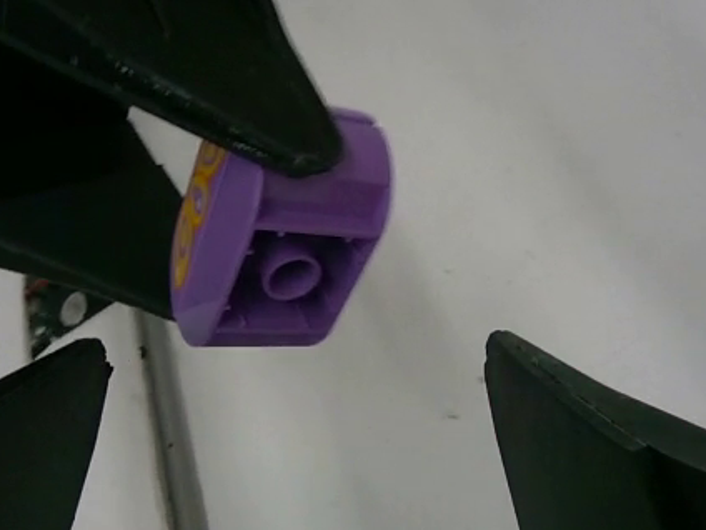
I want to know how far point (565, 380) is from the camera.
4.4 in
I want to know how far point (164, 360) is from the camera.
19.5 in
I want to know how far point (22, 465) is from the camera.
4.1 in
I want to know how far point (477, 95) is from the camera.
17.4 in
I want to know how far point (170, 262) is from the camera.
6.9 in
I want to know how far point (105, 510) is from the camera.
18.6 in
